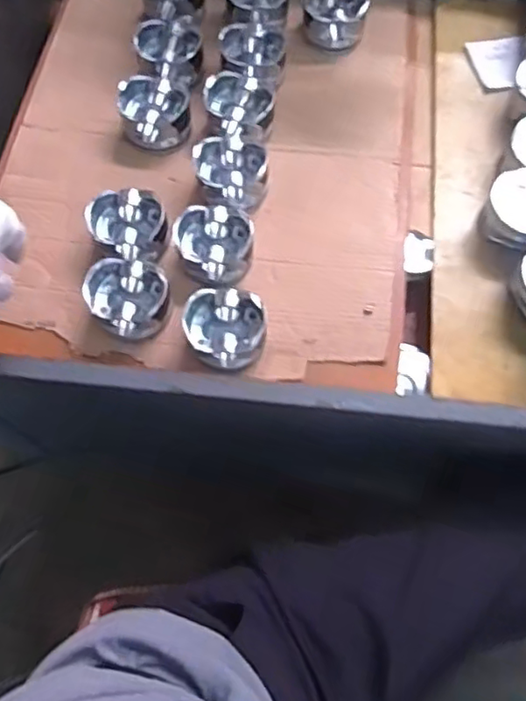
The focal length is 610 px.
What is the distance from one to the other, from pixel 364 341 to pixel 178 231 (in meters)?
0.24

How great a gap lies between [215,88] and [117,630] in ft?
1.96

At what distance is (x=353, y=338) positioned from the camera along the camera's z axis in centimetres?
67.8

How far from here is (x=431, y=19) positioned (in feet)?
2.77

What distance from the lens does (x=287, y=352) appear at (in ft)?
2.24

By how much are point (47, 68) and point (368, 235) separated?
48.3cm

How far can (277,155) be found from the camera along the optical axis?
0.78m

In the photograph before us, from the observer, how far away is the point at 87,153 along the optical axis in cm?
77.5

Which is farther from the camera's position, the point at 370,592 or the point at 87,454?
the point at 87,454

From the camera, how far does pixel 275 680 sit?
457 mm

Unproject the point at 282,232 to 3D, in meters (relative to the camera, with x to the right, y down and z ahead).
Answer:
(0.024, -0.144, 0.747)

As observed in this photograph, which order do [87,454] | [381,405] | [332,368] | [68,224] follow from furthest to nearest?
[87,454] > [68,224] > [332,368] > [381,405]

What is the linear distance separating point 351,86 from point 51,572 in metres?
0.94

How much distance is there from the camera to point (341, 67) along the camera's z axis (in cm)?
82.9

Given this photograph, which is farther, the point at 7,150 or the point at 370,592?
the point at 7,150

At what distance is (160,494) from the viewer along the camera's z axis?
115.9 centimetres

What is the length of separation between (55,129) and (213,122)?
200 mm

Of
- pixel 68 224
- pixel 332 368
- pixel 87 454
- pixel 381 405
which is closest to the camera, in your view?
pixel 381 405

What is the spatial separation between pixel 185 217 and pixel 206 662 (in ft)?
1.48

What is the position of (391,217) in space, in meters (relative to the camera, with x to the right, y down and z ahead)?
(0.157, -0.162, 0.738)

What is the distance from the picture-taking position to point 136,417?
113.8 centimetres

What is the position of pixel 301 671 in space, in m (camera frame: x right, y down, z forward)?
(0.030, 0.247, 0.475)

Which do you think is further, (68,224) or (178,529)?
(178,529)
